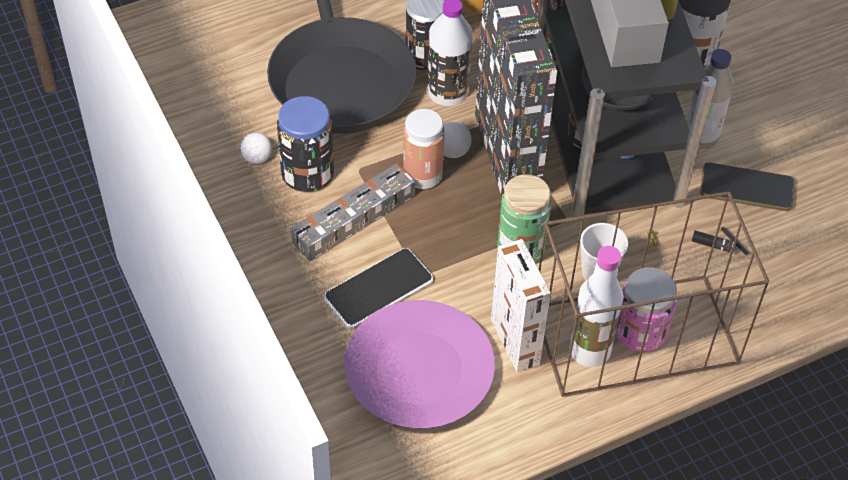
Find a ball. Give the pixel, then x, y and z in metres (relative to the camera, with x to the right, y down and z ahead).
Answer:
(456, 140), at (0.050, -0.154, 2.314)

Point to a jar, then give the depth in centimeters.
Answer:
(525, 213), 213.0 centimeters

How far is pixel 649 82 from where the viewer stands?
6.848ft

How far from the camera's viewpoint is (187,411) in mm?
2827

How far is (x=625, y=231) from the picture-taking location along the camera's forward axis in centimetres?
227.8

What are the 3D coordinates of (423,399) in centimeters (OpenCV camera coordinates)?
(-0.1, 22.3, 208.9)

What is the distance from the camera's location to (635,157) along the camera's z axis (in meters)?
2.35

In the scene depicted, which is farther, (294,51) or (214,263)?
(294,51)

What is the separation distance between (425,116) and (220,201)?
1.131ft

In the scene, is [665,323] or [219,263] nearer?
[219,263]

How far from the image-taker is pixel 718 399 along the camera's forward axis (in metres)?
2.12

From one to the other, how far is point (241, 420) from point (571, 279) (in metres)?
0.52

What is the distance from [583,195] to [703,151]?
0.845ft

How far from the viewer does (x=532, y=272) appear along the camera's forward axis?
2.00 metres

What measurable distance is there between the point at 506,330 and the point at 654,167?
410 millimetres

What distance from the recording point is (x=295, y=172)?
7.446 ft

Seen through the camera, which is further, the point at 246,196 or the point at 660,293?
the point at 246,196

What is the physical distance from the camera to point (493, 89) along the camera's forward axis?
2240 mm

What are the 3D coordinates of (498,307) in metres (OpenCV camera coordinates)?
(0.106, 0.096, 2.118)
